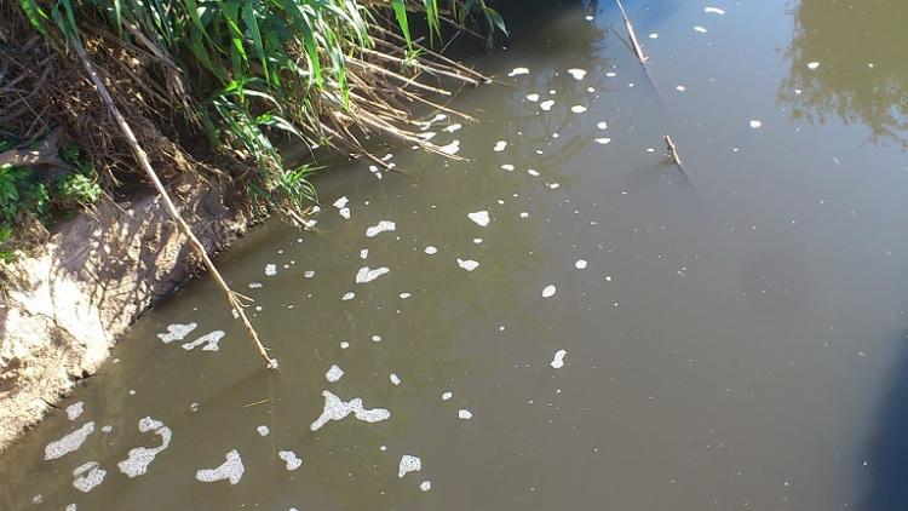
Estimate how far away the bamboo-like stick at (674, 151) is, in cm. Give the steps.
Endpoints: (667, 135), (682, 171)
Real size ≈ 17.7 cm
Size in pixels = √((682 − 667)² + (171 − 135)²) = 39 px
Focal length ≈ 780 px
Depth = focal length × real size ÷ size in pixels = 780 × 17.7 ÷ 39 = 354.0 cm
